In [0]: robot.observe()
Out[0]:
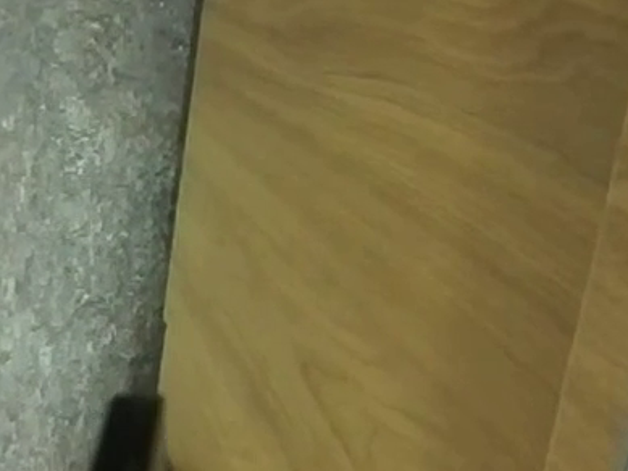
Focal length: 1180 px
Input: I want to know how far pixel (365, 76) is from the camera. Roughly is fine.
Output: 21 in
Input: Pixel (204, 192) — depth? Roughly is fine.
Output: 36 in
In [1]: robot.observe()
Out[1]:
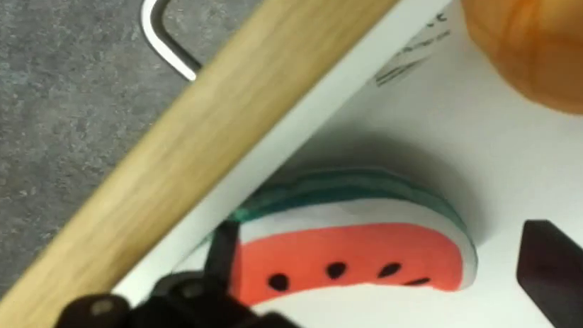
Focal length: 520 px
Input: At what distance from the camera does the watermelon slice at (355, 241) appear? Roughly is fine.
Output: 7 in
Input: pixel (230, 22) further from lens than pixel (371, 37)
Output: yes
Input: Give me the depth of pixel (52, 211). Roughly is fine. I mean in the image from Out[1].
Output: 46 in
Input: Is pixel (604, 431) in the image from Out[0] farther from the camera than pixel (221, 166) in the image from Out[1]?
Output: yes
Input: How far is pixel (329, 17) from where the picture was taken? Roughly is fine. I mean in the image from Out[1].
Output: 5 in
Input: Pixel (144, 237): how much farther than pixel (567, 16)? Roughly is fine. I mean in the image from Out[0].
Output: 26 in
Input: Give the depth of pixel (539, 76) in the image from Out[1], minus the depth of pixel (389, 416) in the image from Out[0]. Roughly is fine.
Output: -13 in
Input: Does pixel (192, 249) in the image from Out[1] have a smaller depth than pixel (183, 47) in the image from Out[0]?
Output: yes
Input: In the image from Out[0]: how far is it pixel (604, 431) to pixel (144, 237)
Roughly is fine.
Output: 30 in
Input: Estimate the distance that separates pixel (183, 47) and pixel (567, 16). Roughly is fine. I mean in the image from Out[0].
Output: 25 in
